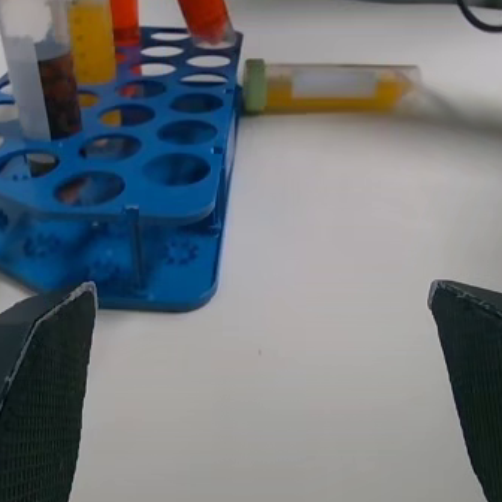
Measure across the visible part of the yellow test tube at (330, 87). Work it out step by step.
Actual size ~ 3.0 cm
Edges: (330, 64), (330, 111)
Apparent size = 111 - 64 = 47 px
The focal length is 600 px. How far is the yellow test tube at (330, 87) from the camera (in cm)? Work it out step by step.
Depth = focal length * actual size / apparent size = 600 * 3.0 / 47 = 38.3 cm
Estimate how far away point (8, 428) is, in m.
0.066
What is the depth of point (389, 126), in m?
0.390
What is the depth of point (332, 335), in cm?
23.0
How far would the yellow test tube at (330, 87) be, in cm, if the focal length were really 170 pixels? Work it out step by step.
Depth = focal length * actual size / apparent size = 170 * 3.0 / 47 = 10.9 cm
